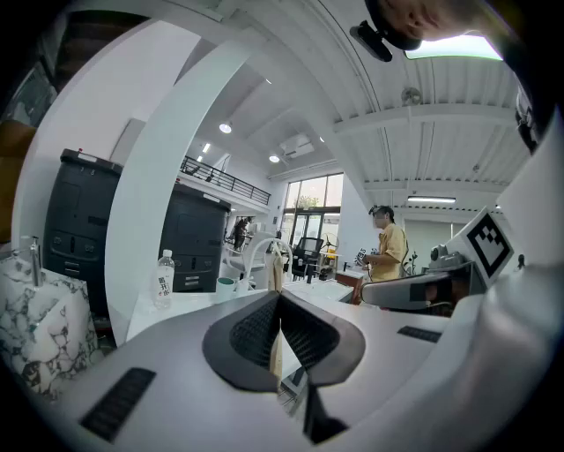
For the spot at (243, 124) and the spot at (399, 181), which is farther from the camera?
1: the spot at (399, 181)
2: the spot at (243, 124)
2
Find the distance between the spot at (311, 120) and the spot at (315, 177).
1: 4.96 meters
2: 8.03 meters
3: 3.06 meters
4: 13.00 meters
1
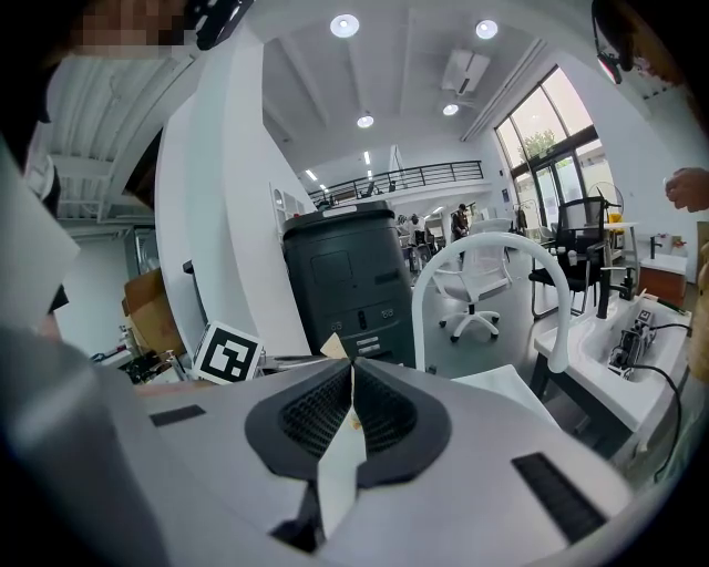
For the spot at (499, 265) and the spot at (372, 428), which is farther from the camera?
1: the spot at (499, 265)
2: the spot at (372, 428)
1
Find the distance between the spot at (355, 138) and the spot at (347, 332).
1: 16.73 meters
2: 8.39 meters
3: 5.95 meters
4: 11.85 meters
3
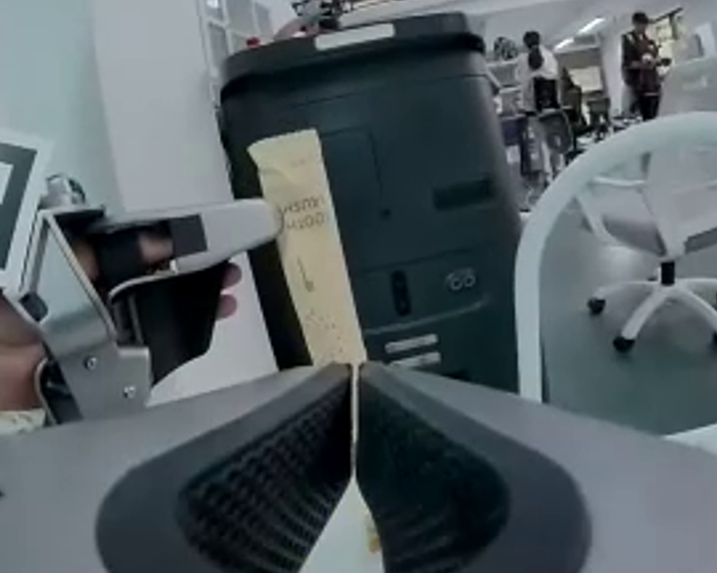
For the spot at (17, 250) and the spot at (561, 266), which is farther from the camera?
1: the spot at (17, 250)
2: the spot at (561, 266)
2
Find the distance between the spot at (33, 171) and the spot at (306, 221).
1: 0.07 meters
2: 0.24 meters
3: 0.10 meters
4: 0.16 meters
4
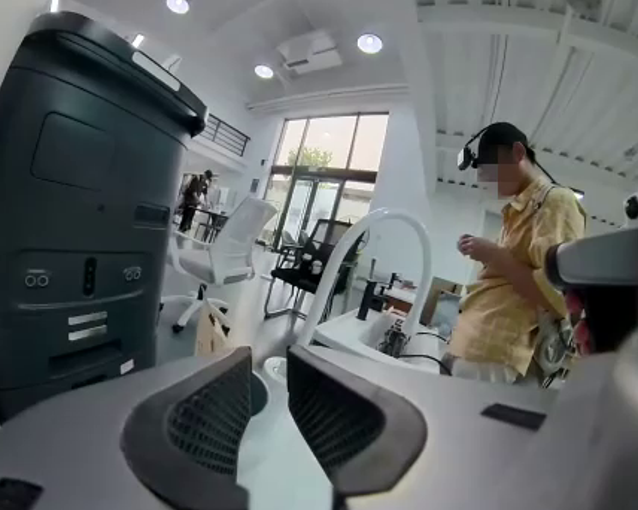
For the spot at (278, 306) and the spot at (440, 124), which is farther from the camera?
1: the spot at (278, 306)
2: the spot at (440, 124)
2
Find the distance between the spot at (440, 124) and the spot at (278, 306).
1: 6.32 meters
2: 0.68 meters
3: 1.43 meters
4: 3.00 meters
4
